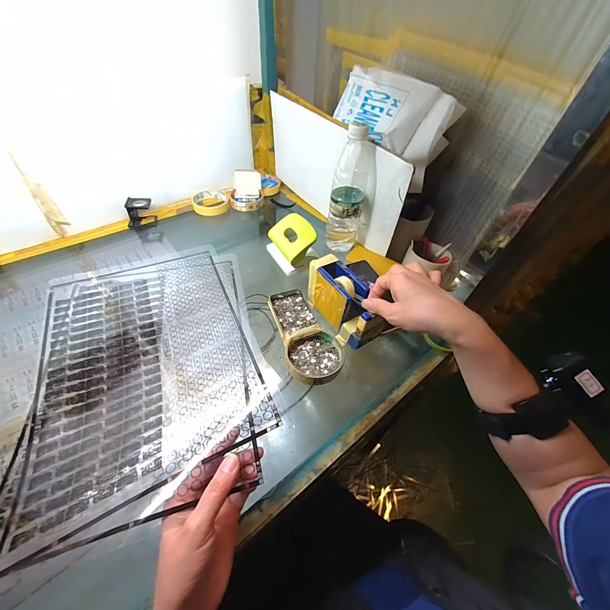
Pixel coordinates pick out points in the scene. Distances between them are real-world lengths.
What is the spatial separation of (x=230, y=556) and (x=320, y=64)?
0.999m

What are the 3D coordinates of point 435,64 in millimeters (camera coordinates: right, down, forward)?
(230, -422, 484)

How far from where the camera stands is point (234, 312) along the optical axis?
17.65 inches

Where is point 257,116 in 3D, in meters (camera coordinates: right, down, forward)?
(-0.117, -0.470, 0.686)

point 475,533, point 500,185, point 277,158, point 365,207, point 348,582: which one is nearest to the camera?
point 348,582

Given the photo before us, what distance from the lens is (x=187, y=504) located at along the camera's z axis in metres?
0.252

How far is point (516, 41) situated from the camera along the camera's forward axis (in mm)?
384

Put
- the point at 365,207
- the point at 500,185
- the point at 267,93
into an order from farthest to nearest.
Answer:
the point at 267,93
the point at 365,207
the point at 500,185

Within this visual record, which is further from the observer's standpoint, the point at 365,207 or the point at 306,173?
the point at 306,173

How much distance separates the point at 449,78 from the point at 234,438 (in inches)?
25.37

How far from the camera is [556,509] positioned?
248mm

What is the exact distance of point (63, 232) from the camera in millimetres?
562

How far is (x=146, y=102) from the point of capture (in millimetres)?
570

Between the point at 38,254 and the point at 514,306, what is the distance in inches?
54.08

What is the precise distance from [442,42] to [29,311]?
810 millimetres

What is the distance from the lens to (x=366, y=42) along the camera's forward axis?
0.595 m

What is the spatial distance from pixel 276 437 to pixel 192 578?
11.18 inches

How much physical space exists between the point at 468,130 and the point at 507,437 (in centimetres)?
48.3

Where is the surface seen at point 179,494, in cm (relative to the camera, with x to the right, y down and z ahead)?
(-11.4, 17.3, 25.1)

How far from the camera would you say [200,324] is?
0.437 metres

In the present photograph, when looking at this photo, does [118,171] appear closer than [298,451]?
No

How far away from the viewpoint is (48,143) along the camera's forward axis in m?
0.487

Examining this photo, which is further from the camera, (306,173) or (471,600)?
(306,173)
